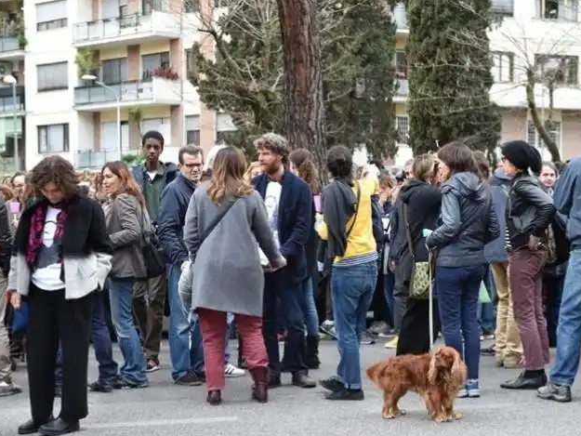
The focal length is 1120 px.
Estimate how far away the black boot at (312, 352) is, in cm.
1113.3
